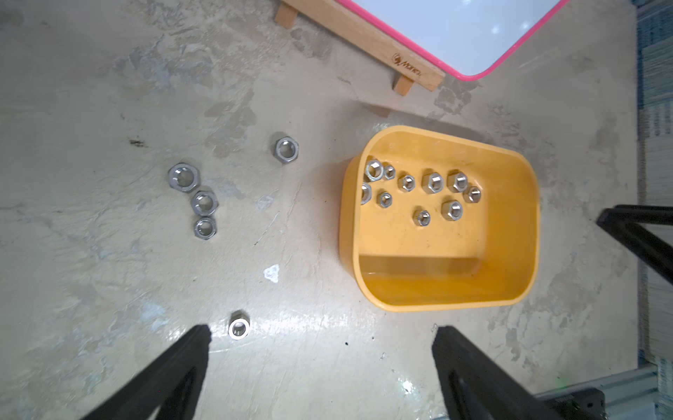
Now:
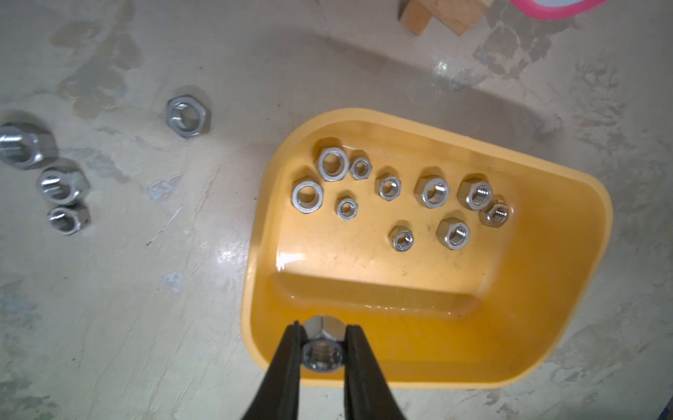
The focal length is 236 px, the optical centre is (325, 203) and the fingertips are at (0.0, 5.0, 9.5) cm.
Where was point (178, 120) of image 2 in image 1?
[282, 152]
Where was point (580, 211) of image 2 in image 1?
[520, 178]
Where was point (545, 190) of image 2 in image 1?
[496, 169]
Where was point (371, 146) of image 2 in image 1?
[392, 157]
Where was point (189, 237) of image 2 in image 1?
[284, 235]
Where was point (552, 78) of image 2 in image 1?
[477, 112]
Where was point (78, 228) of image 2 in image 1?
[213, 234]
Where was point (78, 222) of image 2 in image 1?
[214, 228]
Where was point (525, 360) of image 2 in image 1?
[524, 281]
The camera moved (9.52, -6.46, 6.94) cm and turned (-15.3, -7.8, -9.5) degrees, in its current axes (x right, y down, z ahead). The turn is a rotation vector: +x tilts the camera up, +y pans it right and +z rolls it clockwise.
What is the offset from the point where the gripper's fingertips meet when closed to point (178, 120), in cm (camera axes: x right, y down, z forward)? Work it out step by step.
Match in image 1: (282, 152)
Lens distortion: small
Without the rotation = (282, 152) rotated by (15.3, 7.8, 9.5) degrees = (327, 77)
Disparity in x = 327 - 178 = 149 px
Pixels from centre = 327 - 325 = 2 px
Depth = (focal length · move right - pixels from centre · move ahead) / disparity = (236 · 9.52 - 2 · 6.94) / 149 = (2246.72 - 13.88) / 149 = 2232.84 / 149 = 15.0 cm
Right of the camera ≈ -9.4 cm
Down from the camera ≈ -5.0 cm
From the fingertips = (right, down, depth) - fingertips = (-9.4, -5.0, 15.0) - (0.0, 5.0, 9.5) = (-9.4, -10.0, 5.5) cm
Would the fingertips close on that exact spot? no
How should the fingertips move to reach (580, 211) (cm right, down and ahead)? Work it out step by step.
Match in image 1: (520, 178)
Lens distortion: small
Without the rotation = (520, 178) rotated by (15.3, 7.8, 9.5) degrees = (602, 146)
Disparity in y = 146 - 211 = -65 px
Pixels from centre = 146 - 203 = -57 px
Depth = (focal length · move down - pixels from centre · move ahead) / disparity = (236 · (-6.46) - (-57) · 6.94) / (-65) = (-1524.56 - (-395.58)) / (-65) = -1128.98 / (-65) = 17.4 cm
Right of the camera = (x - centre x) · depth / focal length = (580 - 325) · 17.4 / 236 = 18.8 cm
Down from the camera = (y - centre y) · depth / focal length = (211 - 203) · 17.4 / 236 = 0.6 cm
From the fingertips = (right, down, depth) - fingertips = (18.8, 0.6, 17.4) - (0.0, 5.0, 9.5) = (18.8, -4.4, 7.9) cm
Would the fingertips close on that exact spot? no
